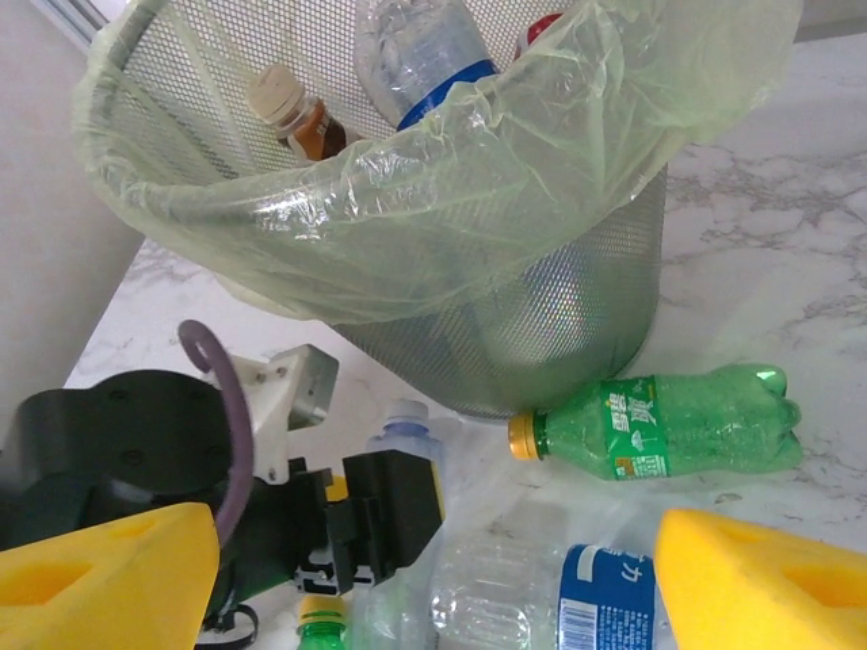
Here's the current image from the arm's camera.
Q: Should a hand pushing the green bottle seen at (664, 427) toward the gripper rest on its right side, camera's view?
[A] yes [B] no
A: [A] yes
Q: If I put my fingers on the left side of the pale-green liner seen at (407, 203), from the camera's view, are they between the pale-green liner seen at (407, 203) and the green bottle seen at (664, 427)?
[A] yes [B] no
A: [B] no
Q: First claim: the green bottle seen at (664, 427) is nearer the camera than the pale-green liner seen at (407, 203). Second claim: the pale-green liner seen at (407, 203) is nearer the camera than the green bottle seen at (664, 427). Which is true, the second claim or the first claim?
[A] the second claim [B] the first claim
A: [A] the second claim
